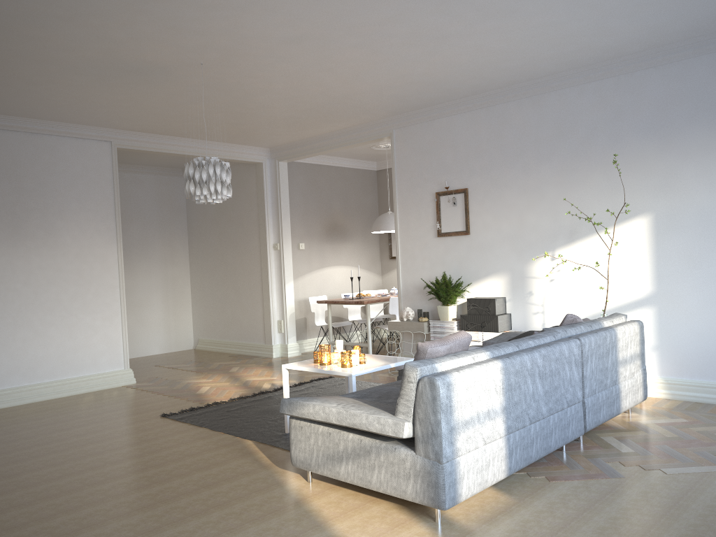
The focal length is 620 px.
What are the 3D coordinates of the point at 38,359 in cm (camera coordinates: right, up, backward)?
(-319, -81, -619)

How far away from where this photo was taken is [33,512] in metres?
3.23

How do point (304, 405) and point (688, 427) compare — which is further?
point (688, 427)

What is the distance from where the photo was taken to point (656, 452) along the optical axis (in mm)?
3694

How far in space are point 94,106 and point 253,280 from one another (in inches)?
133

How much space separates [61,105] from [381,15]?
333cm

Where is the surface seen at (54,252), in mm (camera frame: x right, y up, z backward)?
(-3089, 267, -6319)

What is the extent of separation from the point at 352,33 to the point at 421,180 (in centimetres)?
258

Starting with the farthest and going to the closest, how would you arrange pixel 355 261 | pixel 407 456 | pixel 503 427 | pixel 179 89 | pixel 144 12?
pixel 355 261 > pixel 179 89 > pixel 144 12 > pixel 503 427 > pixel 407 456

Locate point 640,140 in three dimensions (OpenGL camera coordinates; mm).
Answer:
(2309, 1130, -5074)

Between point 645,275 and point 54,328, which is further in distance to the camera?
point 54,328

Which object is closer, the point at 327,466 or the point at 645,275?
the point at 327,466

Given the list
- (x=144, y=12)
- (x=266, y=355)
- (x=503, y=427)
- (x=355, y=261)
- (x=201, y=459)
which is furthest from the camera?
(x=355, y=261)

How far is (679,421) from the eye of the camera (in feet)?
14.2

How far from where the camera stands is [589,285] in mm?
5426

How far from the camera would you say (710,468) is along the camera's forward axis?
3397 millimetres

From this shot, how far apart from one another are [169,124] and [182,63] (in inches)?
80.9

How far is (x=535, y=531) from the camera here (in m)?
2.74

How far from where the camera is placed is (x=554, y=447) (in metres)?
3.52

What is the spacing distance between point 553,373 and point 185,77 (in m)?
3.64

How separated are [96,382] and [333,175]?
4.43 metres

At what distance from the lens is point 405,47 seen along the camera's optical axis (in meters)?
4.56

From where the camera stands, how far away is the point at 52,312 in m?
6.29
